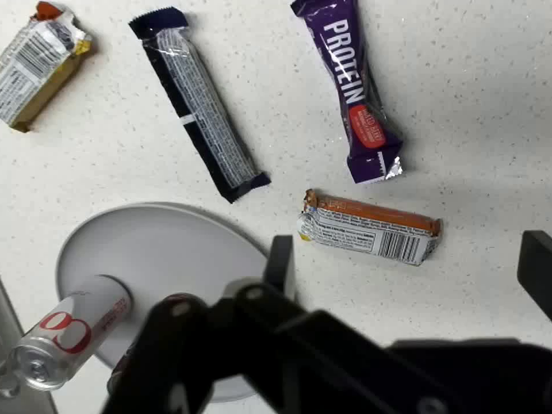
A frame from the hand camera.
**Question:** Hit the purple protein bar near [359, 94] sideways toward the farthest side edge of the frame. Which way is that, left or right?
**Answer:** Left.

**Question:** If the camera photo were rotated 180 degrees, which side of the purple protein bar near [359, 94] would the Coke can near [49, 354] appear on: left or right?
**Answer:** Right.

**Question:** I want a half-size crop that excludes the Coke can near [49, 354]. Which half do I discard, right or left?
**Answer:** Left.

